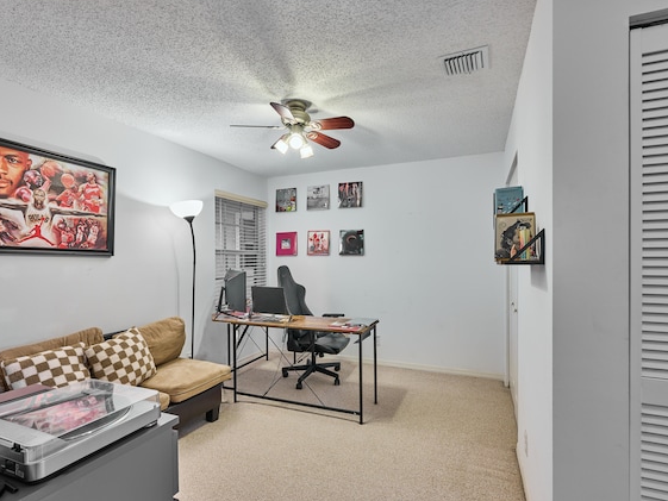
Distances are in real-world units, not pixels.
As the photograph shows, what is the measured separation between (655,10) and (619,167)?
0.50m

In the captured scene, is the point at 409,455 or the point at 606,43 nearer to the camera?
the point at 606,43

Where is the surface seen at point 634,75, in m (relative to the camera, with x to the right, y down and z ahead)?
(0.99, -0.58, 1.08)

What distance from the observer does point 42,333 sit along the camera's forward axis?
8.01 ft

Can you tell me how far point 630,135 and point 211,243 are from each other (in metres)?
3.80

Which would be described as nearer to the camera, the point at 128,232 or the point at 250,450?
the point at 250,450

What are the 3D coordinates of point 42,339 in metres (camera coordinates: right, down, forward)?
(-2.08, 0.64, 2.43)

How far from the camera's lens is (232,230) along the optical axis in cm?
448

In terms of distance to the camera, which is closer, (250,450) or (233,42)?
(233,42)

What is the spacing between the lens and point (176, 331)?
318cm

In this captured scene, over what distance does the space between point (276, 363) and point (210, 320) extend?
1078mm

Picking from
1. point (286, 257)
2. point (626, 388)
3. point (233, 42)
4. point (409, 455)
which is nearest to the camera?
point (626, 388)

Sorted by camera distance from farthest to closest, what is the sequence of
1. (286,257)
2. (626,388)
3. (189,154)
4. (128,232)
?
(286,257) → (189,154) → (128,232) → (626,388)

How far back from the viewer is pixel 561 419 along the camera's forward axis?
1.12 meters

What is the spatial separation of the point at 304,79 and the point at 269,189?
2.88 metres

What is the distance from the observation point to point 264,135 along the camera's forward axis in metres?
3.24

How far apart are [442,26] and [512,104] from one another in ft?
3.90

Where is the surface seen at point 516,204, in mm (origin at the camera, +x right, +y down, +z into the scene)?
(1113, -281, 1996)

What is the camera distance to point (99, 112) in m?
2.82

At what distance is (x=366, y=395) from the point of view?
3.34 meters

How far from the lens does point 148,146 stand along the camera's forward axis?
3.26 meters

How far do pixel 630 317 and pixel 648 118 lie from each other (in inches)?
25.9

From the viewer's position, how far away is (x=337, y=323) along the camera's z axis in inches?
122
